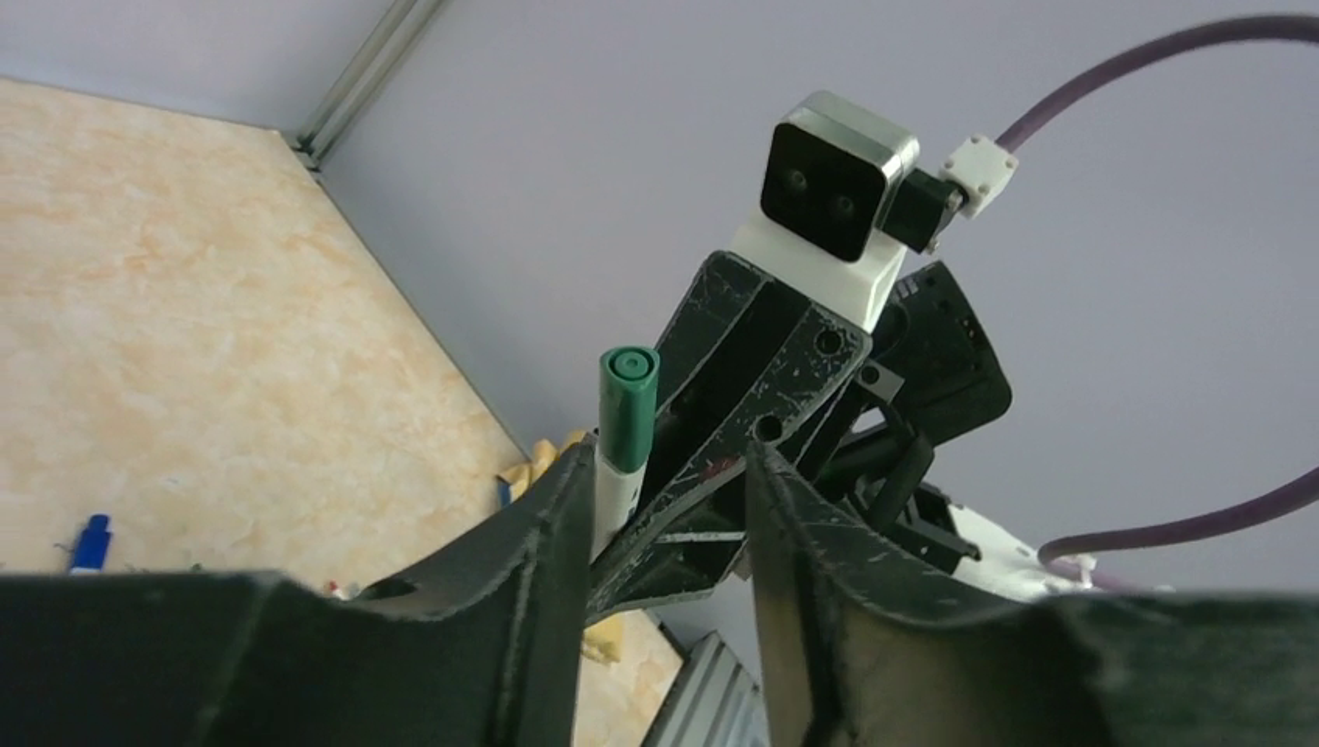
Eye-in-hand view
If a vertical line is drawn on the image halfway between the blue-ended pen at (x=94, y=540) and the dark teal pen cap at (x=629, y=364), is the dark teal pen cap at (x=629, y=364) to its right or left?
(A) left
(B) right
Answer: B
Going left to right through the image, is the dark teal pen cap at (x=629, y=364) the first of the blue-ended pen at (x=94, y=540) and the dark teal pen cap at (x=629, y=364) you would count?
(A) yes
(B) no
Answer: B
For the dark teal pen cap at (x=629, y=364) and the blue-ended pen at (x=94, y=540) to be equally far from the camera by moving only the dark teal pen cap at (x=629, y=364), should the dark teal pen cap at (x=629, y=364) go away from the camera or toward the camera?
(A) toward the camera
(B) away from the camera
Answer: B
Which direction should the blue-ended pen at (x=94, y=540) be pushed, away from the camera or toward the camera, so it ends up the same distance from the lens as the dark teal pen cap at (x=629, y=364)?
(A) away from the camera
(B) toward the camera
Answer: B
